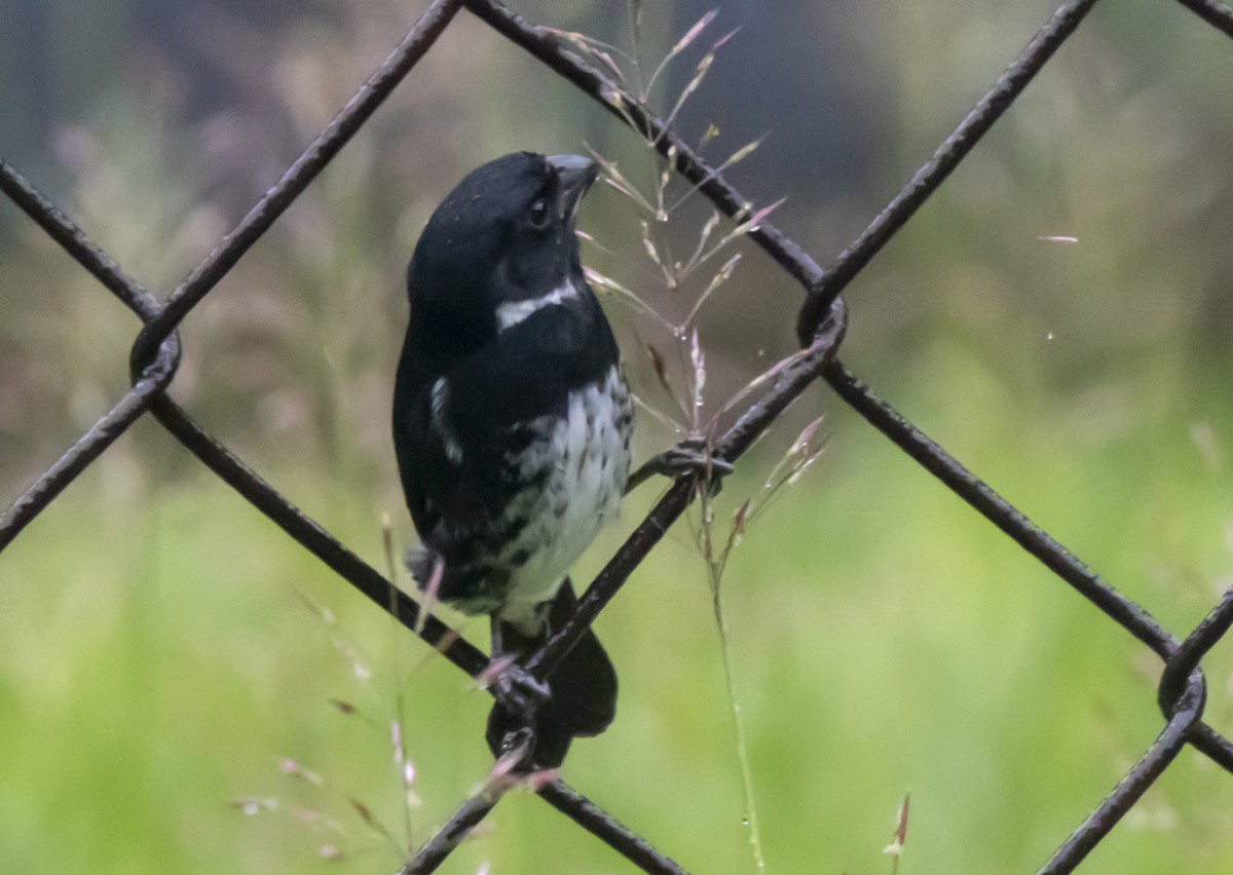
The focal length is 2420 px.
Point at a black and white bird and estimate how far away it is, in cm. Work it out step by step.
Pixel: (512, 423)
Opposite edges: (497, 161), (536, 763)
Apparent span = √((536 − 497)² + (763 − 161)²) = 603 px
True span ≈ 9.5 cm
Depth = focal length × true span / apparent span = 2420 × 9.5 / 603 = 38.1 cm
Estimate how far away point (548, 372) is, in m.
0.38
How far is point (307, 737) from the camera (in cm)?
49.7
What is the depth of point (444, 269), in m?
0.36
